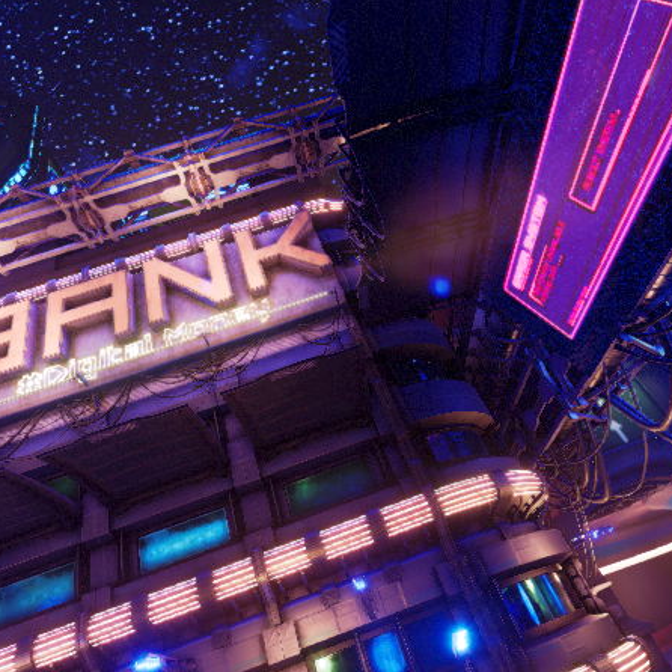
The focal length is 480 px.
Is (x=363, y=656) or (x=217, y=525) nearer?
(x=363, y=656)

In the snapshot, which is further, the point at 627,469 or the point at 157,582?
the point at 627,469

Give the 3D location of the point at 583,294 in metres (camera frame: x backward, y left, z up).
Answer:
(-13.52, -6.71, 1.20)

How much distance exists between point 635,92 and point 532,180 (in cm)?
342

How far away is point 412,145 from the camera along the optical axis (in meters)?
12.3

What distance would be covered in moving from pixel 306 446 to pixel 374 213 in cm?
801

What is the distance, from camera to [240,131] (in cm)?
2082

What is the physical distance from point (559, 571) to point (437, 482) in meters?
4.92

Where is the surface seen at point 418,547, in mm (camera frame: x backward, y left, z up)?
(-14800, -2312, -6005)

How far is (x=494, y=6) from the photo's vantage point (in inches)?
392

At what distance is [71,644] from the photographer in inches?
528

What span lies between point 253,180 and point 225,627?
2179 centimetres

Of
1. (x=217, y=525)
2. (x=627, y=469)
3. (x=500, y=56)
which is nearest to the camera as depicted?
(x=500, y=56)

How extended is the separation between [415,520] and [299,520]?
3.78 metres

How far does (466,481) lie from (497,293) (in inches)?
244

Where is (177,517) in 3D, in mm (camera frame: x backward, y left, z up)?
(-16231, 5257, -5868)

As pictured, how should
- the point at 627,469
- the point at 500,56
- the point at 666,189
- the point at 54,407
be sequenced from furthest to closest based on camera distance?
the point at 627,469
the point at 54,407
the point at 500,56
the point at 666,189

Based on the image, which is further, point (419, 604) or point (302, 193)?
point (302, 193)

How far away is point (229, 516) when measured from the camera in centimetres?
1611

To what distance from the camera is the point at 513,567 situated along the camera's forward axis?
14.3m

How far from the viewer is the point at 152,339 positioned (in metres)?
18.2

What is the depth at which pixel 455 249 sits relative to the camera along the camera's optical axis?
1641 cm

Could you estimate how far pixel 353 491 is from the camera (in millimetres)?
16340
